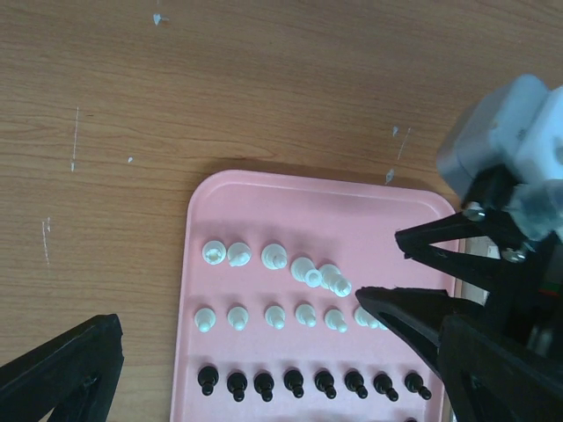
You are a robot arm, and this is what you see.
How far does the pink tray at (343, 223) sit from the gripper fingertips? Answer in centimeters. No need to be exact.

19

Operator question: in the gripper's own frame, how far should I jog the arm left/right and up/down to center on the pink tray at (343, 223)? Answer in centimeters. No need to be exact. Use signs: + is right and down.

5, 5

